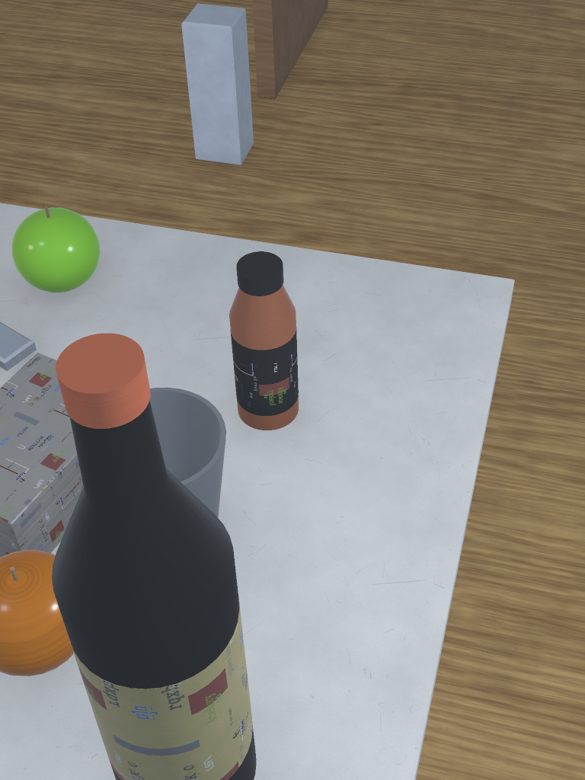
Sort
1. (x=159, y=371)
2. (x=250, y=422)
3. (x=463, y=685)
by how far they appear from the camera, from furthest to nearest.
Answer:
1. (x=463, y=685)
2. (x=159, y=371)
3. (x=250, y=422)

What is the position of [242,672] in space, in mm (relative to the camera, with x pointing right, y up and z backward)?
(-23, -132, -478)

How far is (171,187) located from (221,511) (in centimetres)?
172.5

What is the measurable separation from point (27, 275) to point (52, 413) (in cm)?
18.8

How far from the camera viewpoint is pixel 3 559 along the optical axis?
58.7cm

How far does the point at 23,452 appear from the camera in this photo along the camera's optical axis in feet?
2.142

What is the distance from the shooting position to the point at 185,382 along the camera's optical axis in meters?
0.773

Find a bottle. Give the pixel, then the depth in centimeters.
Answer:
(264, 343), 67.7 centimeters

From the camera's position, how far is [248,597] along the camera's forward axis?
2.088ft

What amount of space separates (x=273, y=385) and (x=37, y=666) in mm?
243

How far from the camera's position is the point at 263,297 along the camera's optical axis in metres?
0.661

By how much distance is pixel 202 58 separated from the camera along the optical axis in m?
2.197

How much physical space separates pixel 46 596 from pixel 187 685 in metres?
0.161

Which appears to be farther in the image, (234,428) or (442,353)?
(442,353)

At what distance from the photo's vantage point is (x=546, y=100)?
2.541 m

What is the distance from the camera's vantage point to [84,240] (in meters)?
0.820

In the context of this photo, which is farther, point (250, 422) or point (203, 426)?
point (250, 422)

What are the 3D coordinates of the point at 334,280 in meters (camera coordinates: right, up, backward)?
(0.035, 0.091, -0.855)
